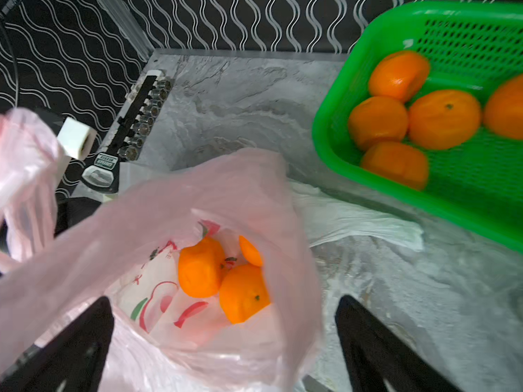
How far is the green basket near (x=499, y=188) from the end of the gripper fingers? In cm, please.
Answer:
The fingertips are 41.0 cm from the green basket.
